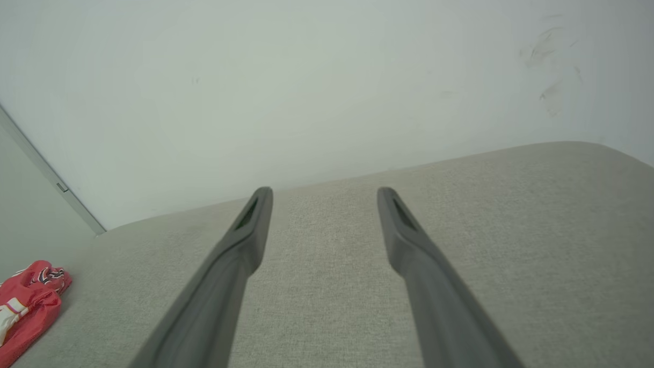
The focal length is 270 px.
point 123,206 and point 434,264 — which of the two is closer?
point 434,264

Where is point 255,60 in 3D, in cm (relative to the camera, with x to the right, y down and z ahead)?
(-16.0, -27.7, 57.3)

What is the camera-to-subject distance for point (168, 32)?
1.849 ft

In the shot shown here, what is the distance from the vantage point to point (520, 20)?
1.573 feet

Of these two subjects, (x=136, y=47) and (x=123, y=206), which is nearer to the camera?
(x=136, y=47)

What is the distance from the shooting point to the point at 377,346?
222 mm

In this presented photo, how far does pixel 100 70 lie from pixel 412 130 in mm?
794

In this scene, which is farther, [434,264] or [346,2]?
[346,2]

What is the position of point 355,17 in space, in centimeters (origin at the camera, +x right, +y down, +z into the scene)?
(5.6, -33.1, 51.1)

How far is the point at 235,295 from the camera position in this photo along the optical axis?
73 millimetres

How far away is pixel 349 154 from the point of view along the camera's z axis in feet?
2.174

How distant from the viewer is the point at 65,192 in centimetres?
83.8

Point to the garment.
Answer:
(27, 306)

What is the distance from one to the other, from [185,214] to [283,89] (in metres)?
0.358

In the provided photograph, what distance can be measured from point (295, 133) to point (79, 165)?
72.8 centimetres

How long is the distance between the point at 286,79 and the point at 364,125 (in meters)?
0.209

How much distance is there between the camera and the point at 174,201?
0.811 meters

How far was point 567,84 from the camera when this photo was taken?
522 mm
